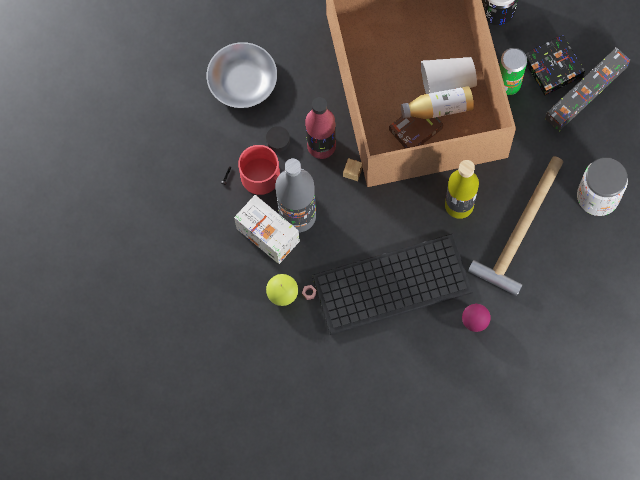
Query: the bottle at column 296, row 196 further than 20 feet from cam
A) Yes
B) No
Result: B)
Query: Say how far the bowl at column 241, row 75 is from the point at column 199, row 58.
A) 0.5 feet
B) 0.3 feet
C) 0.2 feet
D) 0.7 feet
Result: B)
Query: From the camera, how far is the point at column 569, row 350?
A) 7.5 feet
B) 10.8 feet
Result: B)
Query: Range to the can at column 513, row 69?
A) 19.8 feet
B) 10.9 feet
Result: B)
